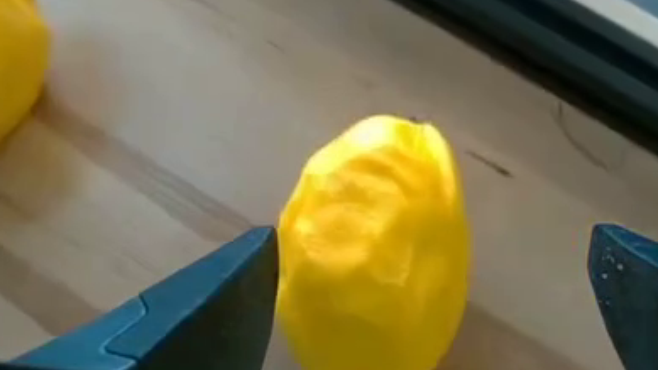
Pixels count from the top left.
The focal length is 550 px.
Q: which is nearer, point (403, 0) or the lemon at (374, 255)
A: the lemon at (374, 255)
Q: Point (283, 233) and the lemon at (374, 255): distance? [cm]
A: approximately 2.3 cm
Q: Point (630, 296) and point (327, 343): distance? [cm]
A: approximately 6.2 cm
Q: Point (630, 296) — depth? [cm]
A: approximately 8.6 cm
